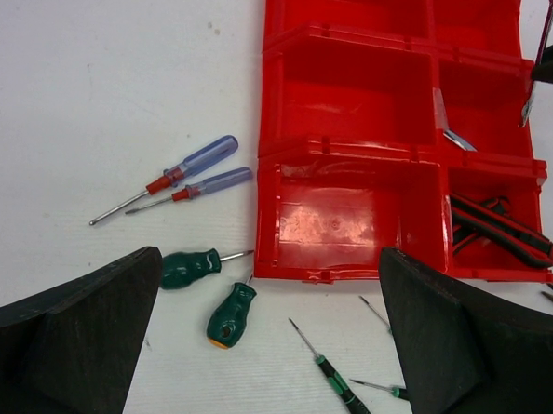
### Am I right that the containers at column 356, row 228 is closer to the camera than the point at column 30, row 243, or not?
No

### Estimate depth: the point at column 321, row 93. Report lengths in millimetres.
About 421 mm

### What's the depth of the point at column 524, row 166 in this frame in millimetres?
About 378 mm

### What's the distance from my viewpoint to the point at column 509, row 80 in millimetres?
About 417 mm

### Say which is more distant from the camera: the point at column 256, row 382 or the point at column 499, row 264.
The point at column 499, row 264

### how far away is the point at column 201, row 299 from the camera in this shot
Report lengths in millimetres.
About 349 mm

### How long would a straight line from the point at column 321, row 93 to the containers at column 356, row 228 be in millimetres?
About 160 mm

